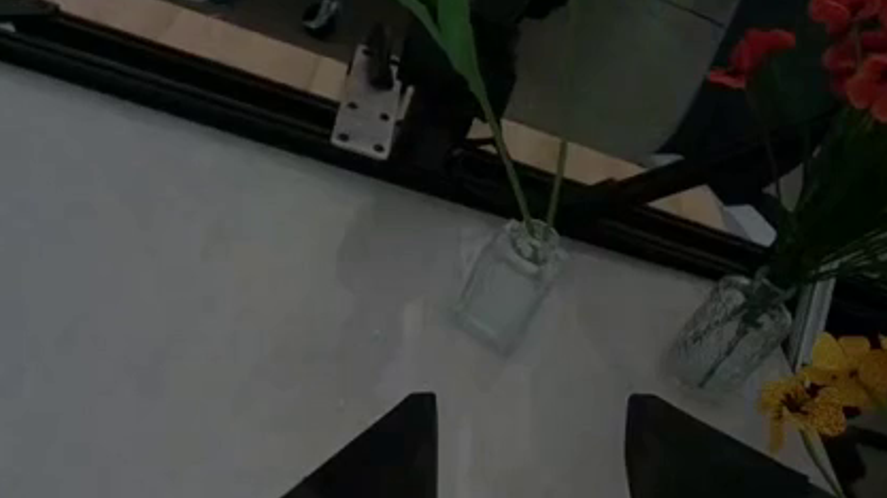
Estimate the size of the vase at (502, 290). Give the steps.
Physical size: about 9.5 cm
Edge pixels: (477, 335), (541, 224)
Size in pixels = sqrt((541 - 477)^2 + (335 - 224)^2) = 128 px
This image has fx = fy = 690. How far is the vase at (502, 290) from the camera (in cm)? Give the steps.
Depth = focal length * physical size / size in pixels = 690 * 9.5 / 128 = 51.2 cm
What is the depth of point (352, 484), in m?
0.074
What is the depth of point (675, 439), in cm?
8.7
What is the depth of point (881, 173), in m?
0.397
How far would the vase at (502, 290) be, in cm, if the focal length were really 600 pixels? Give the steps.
Depth = focal length * physical size / size in pixels = 600 * 9.5 / 128 = 44.5 cm
